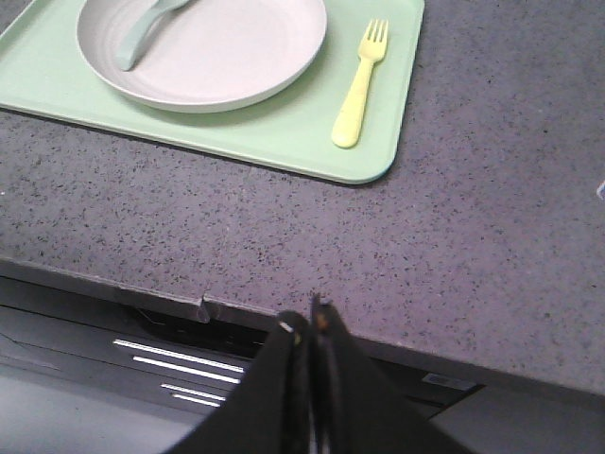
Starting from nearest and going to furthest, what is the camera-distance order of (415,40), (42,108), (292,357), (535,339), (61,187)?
(292,357), (535,339), (61,187), (42,108), (415,40)

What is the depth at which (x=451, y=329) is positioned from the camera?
0.310m

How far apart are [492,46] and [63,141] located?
40.3 centimetres

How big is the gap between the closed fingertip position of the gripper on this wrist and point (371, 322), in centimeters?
20.4

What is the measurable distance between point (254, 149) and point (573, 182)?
258 millimetres

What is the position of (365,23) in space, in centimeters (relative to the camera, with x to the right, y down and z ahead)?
(6.6, -19.4, 47.2)

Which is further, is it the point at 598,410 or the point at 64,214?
the point at 64,214

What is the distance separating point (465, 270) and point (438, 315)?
0.042 m

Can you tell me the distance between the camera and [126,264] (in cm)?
32.9

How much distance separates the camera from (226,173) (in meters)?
0.373

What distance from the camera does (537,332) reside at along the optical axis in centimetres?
31.0

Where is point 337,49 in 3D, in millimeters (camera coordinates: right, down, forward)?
(36, -160, 450)

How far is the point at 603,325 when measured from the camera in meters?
0.314

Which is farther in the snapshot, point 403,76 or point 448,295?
point 403,76

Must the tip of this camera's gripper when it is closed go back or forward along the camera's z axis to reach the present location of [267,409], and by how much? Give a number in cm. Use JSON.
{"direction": "back", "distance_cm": 4.5}

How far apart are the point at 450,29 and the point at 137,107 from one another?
1.030 feet

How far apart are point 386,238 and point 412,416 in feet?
0.920

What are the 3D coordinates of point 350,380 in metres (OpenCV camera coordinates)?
(0.009, 0.028, 0.080)

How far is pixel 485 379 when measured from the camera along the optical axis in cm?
31.2

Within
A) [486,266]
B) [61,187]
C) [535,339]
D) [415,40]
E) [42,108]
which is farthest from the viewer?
[415,40]

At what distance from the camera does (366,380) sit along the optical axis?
8.0 cm

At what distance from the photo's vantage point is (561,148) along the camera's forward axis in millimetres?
394

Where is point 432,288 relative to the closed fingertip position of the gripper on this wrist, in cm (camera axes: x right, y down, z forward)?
(9.0, 1.9, 20.8)

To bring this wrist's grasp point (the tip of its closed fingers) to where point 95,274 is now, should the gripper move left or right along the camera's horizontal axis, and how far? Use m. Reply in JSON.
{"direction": "left", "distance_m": 0.144}

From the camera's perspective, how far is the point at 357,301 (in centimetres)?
31.9

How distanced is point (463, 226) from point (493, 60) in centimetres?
19.6

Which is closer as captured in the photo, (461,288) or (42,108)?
(461,288)
